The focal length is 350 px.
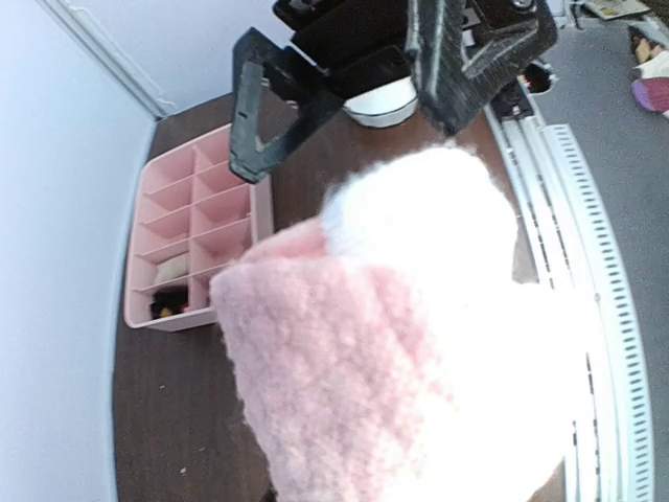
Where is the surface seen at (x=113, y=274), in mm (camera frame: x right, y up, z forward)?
(-467, -26, 611)

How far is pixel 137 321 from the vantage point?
459 millimetres

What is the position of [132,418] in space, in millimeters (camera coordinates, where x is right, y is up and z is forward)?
(-360, -267, 486)

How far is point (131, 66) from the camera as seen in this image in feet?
2.135

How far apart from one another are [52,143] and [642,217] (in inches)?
39.20

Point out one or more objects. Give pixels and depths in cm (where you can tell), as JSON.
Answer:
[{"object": "tray", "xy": [200, 224], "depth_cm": 51.7}, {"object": "pink sock", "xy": [366, 346]}]

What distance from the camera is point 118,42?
585 mm

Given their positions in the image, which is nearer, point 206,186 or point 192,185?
point 192,185

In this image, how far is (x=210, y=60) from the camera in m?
0.690

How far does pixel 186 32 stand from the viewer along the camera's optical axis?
606mm

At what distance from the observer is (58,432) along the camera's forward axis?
15.96 inches

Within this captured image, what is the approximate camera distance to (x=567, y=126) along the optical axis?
45.9 cm

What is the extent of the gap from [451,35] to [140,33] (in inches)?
32.77

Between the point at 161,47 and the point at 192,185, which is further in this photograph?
the point at 161,47

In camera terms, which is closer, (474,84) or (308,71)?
(474,84)

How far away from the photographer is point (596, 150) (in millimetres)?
432

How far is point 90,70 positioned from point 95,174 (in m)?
0.250

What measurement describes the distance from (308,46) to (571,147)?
0.472 metres
